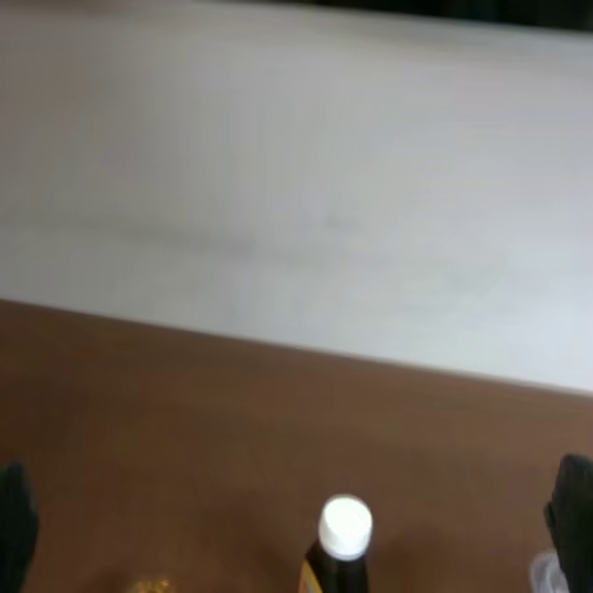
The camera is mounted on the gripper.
Input: How far is the fingertip position from the white cap at (346, 524)? Report lengths in millimeters. A rough figure will do.
Output: The distance separating the white cap at (346, 524) from the fingertips is 244 mm.
